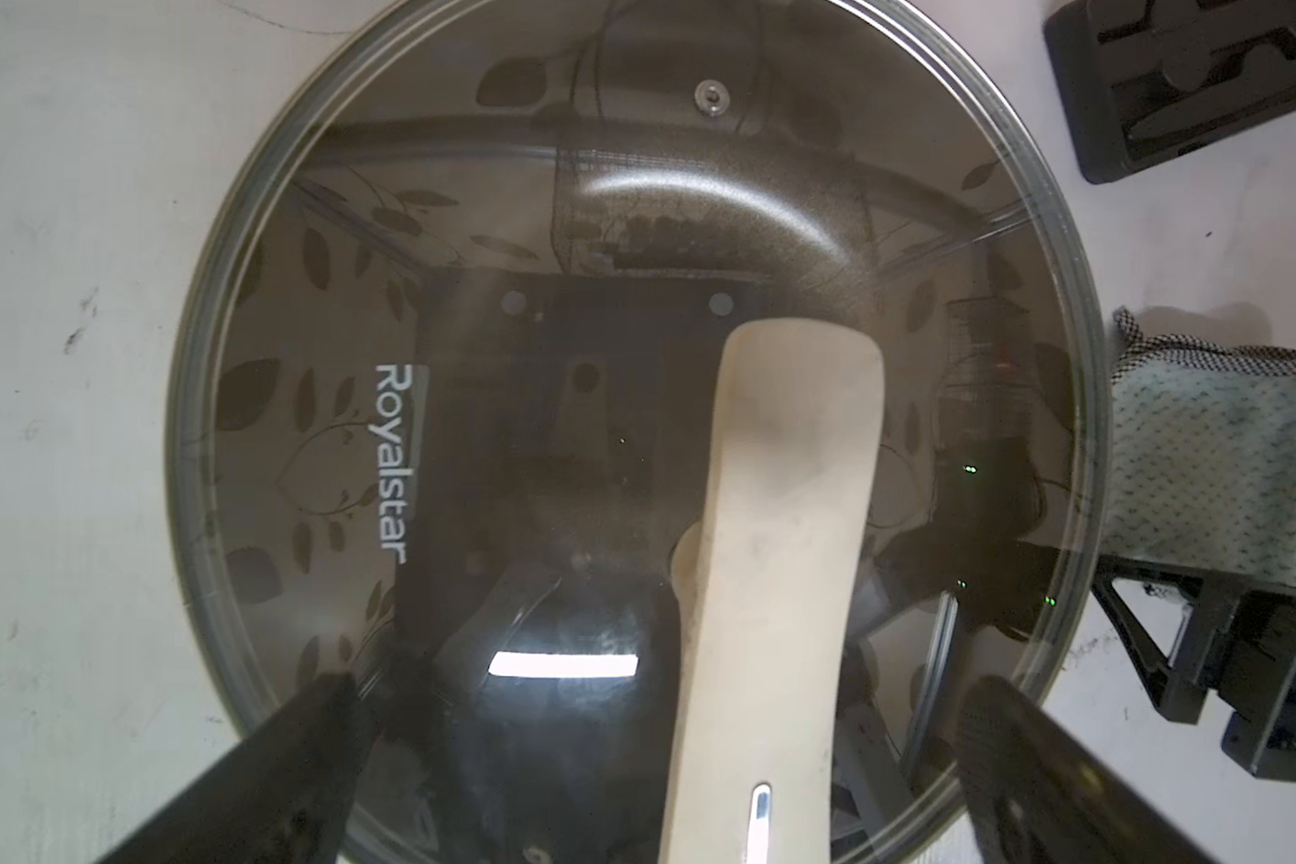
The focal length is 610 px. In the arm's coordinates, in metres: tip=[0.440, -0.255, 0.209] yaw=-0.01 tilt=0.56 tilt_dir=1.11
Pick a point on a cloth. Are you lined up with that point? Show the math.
Cloth: pixel (1217, 412)
Going straight down, the gripper lands at: (553, 490)
Error right in the picture: about 0.384 m
Error up in the picture: about 0.028 m
Picture right, in the arm's axes = (cos(yaw), sin(yaw)) = (cos(-0.01), sin(-0.01)) = (1.000, -0.010)
Picture up, in the arm's axes = (-sin(yaw), cos(yaw)) = (0.010, 1.000)
Move = error right * picture right + error up * picture up = 0.384 * (1.000, -0.010) + 0.028 * (0.010, 1.000) = (0.384, 0.024) m
Goal = tip + move = (0.440, -0.255) + (0.384, 0.024) = (0.824, -0.231) m
Length of the move = sqrt(0.384^2 + 0.024^2) = 0.385 m
Lined up (within 0.02 m)? 0.385 >= 0.02, so no
